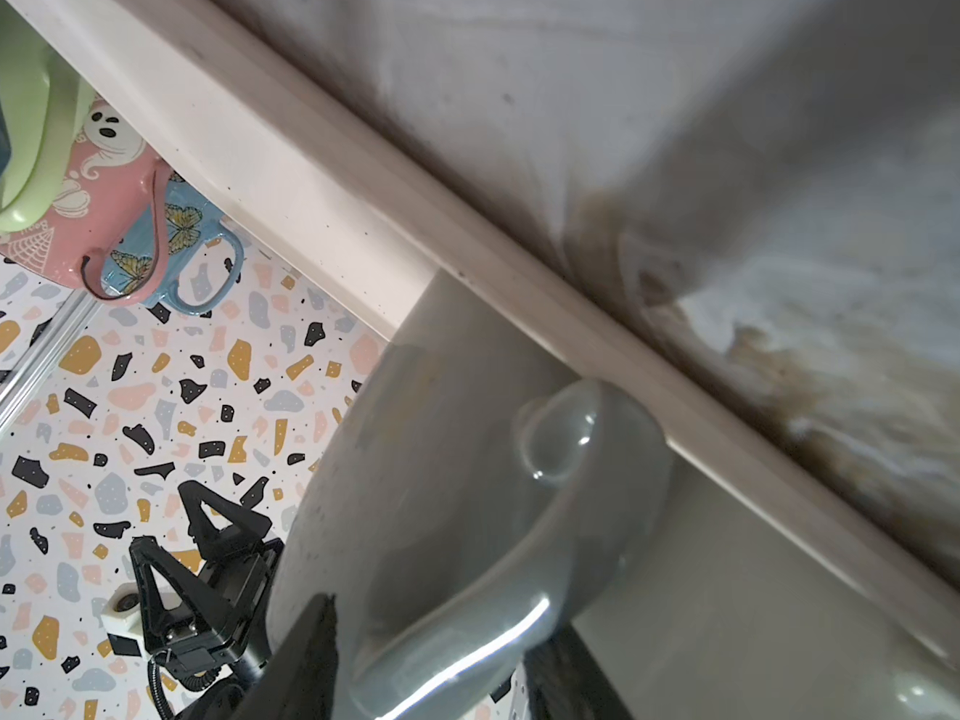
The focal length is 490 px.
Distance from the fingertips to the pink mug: 340 mm.
